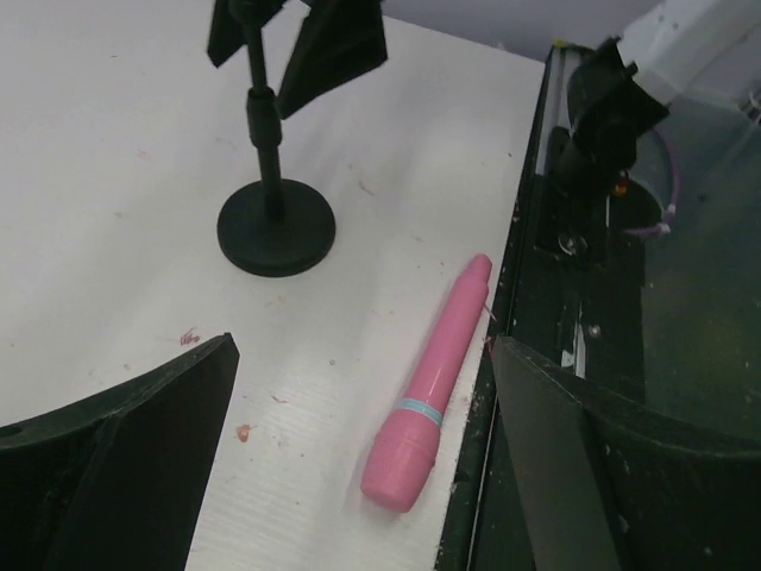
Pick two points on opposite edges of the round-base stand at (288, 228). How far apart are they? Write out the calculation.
True span ≈ 10.6 cm
Edges: (218, 228), (334, 228)
Span in the image = 334 − 218 = 116 px
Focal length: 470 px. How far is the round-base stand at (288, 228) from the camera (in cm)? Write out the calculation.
Depth = focal length × true span ÷ span in the image = 470 × 10.6 ÷ 116 = 42.9 cm
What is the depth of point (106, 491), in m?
0.081
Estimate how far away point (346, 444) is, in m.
0.347
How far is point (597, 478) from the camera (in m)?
0.079
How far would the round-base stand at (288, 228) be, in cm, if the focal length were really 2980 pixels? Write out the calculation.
Depth = focal length × true span ÷ span in the image = 2980 × 10.6 ÷ 116 = 272.3 cm
